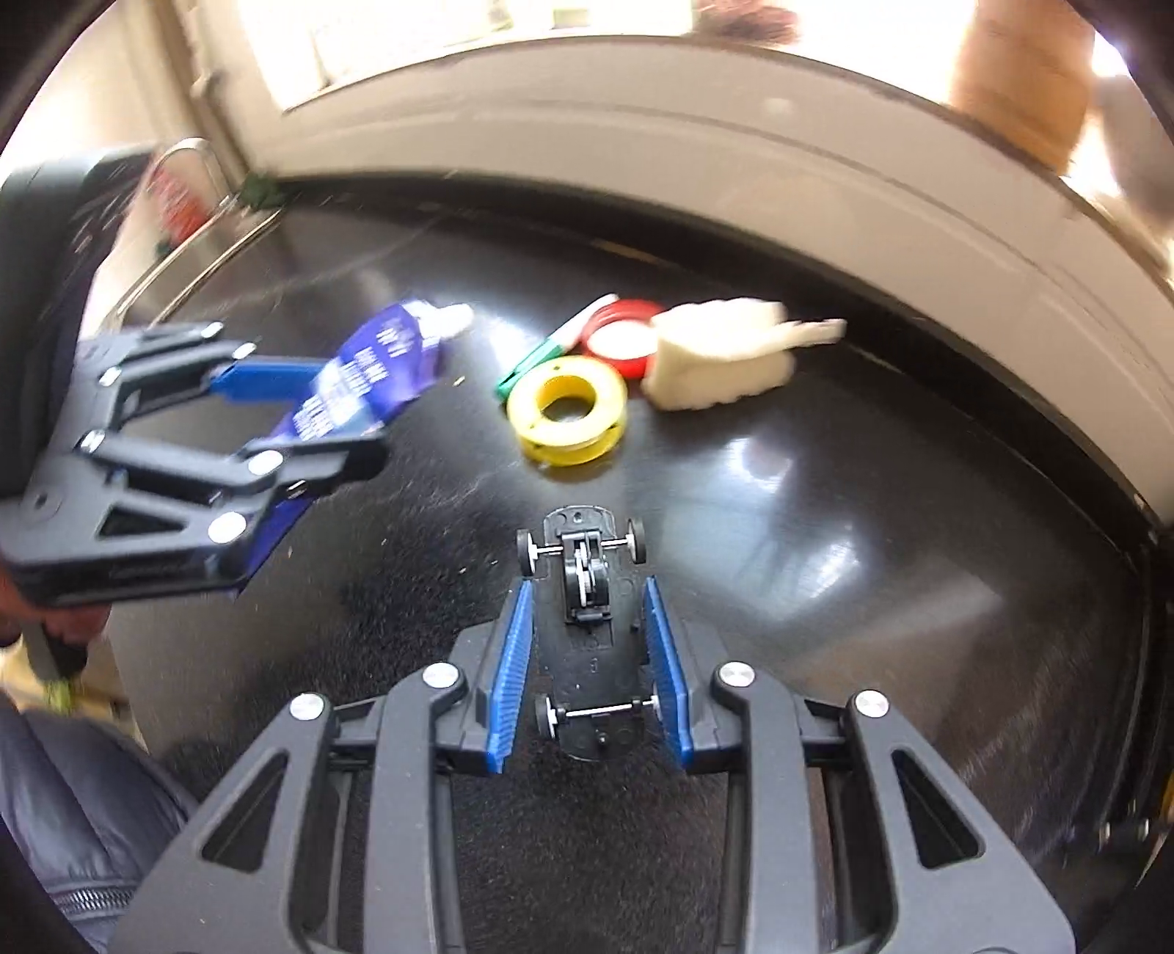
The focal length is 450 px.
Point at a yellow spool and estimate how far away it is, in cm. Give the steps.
Position in the image: (552, 442)
Edge pixels: (516, 435), (625, 385)
Span in the image = sqrt((625 - 516)^2 + (435 - 385)^2) = 120 px
Physical span: about 6.0 cm
Distance = focal length * physical span / span in the image = 450 * 6.0 / 120 = 22.5 cm
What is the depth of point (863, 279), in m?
0.236
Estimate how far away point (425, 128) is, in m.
0.341
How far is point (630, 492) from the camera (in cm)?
21.3
